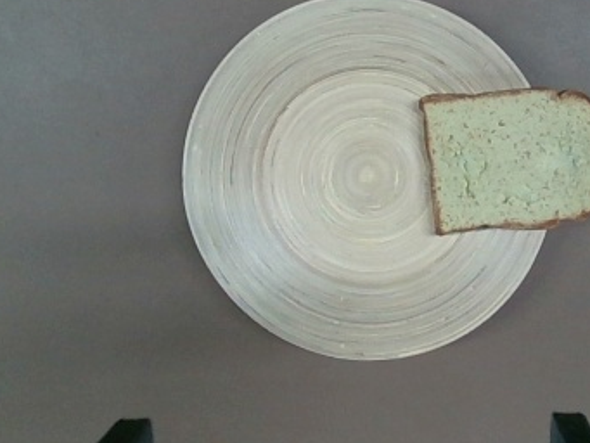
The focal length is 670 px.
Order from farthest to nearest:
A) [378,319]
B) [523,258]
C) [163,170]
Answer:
[163,170] → [378,319] → [523,258]

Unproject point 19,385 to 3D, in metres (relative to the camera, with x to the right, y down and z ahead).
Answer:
(-0.246, 0.147, 0.664)

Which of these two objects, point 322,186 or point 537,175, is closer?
point 537,175

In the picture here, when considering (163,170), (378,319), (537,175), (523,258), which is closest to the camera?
(537,175)

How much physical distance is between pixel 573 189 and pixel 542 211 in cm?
3.0

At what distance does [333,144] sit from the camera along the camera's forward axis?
571mm

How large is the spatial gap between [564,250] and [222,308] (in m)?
0.309

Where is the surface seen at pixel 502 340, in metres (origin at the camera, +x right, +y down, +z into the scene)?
(0.186, 0.106, 0.586)

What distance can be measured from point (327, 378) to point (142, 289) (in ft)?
0.603

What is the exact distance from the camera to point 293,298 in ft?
1.905

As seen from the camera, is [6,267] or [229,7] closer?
[229,7]

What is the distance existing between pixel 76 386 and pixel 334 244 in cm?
27.3

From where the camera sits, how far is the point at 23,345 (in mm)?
656

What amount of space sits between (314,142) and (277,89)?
5.4 centimetres

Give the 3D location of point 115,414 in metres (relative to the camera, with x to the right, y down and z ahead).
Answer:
(-0.160, 0.175, 0.655)

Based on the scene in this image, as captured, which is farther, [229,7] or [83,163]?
[83,163]

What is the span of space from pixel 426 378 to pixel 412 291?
9.1 cm

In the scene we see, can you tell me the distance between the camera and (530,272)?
572 millimetres

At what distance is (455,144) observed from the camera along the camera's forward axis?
52.5 centimetres

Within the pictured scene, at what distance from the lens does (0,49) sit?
609 millimetres

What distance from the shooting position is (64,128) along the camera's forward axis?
2.014 feet

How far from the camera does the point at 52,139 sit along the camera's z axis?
0.617 metres

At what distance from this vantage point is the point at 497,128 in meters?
0.505
